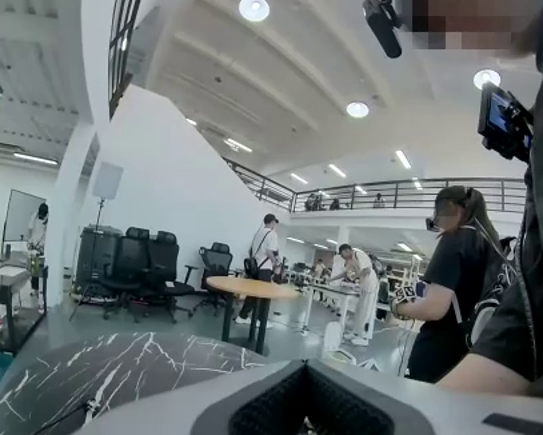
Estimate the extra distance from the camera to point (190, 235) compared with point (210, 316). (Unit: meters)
About 1.07 meters

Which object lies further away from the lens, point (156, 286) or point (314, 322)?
Point (314, 322)

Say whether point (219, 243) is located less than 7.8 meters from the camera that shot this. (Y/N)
Y

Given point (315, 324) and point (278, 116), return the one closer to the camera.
Point (315, 324)

